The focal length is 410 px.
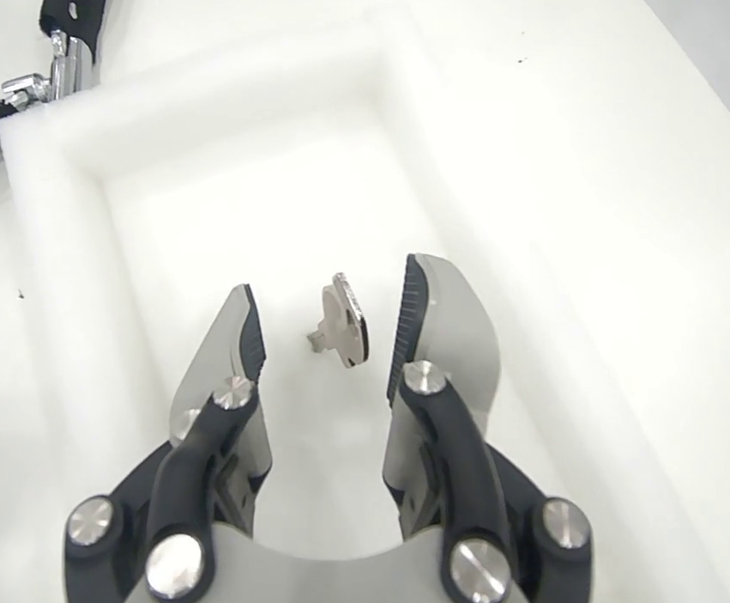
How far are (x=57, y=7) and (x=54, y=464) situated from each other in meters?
0.20

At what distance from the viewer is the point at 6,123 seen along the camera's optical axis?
144 millimetres

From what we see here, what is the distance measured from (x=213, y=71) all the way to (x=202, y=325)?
0.360ft

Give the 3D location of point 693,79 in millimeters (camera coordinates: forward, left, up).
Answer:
(220, -169, 113)

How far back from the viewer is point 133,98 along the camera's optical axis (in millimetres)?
154

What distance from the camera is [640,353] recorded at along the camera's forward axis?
176 millimetres

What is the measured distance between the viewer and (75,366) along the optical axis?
128mm

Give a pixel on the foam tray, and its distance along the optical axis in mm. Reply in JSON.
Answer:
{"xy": [239, 79], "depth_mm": 167}

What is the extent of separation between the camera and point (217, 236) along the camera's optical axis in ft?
0.53

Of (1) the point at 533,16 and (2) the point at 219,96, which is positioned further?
(1) the point at 533,16

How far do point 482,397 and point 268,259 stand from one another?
9.7 cm

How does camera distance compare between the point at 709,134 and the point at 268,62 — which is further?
the point at 709,134

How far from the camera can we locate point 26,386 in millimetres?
137

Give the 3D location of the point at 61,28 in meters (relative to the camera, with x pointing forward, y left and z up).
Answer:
(0.156, 0.136, 0.124)

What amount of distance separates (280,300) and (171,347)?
0.04 meters

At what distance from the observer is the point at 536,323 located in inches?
6.07

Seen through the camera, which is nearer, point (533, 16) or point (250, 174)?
point (250, 174)

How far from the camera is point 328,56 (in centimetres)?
17.7
